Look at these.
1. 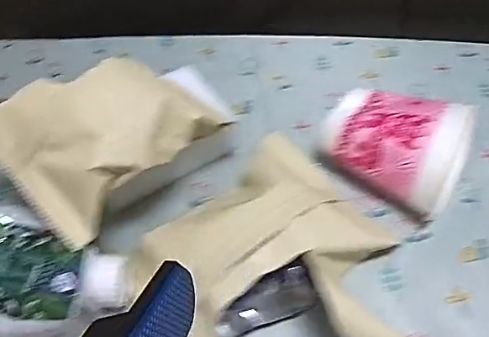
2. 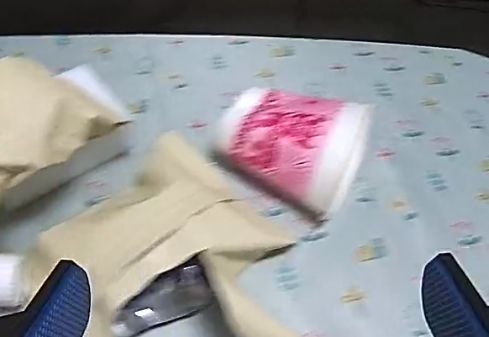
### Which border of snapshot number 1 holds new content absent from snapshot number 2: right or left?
left

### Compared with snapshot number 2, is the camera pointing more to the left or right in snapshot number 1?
left

